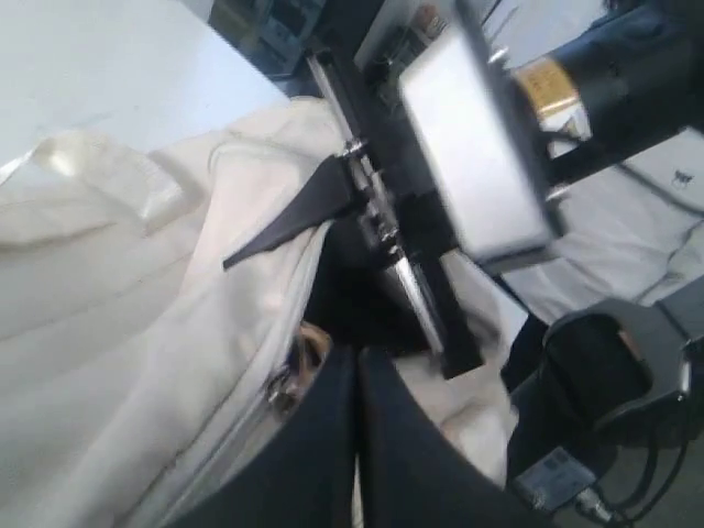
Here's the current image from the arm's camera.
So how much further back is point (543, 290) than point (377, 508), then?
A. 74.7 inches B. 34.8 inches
B.

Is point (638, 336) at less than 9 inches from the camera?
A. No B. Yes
A.

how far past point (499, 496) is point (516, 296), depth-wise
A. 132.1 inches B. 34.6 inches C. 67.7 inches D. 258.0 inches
B.

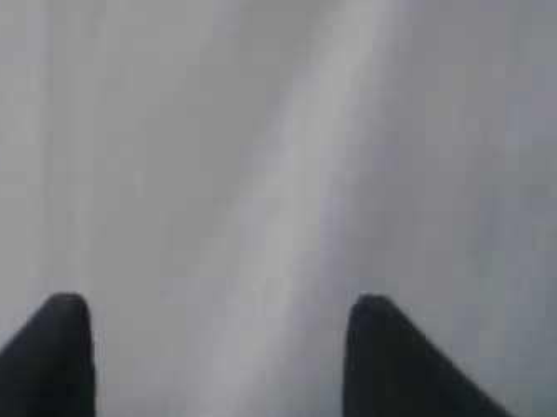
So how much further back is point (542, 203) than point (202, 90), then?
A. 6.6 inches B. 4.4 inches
A.

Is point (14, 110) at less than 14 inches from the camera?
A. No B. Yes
A.

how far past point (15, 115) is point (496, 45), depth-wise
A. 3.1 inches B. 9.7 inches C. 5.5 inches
C.

